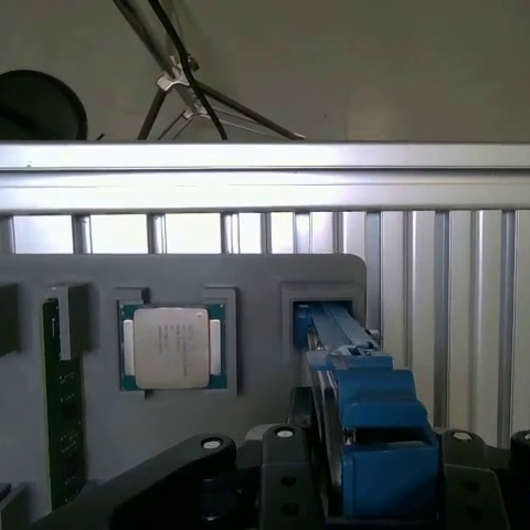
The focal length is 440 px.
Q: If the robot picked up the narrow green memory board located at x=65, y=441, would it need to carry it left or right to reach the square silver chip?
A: right
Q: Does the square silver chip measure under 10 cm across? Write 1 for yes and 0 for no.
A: 1
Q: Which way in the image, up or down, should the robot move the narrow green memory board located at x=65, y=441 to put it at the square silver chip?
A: up
